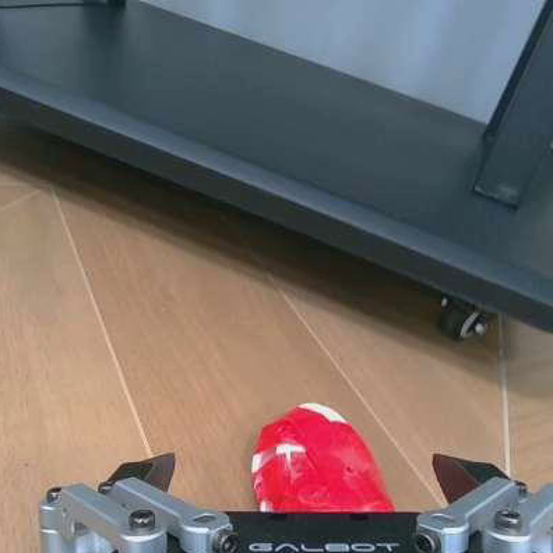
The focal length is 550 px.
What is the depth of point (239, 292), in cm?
40.8
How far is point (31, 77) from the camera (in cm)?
41.6
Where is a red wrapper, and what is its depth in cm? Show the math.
Location: (314, 464)
Edges: (253, 458), (373, 458)
Size in pixels = 373 − 253 = 120 px
Real size ≈ 6.0 cm
Depth = focal length × real size ÷ size in pixels = 550 × 6.0 ÷ 120 = 27.5 cm
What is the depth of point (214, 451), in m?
0.288
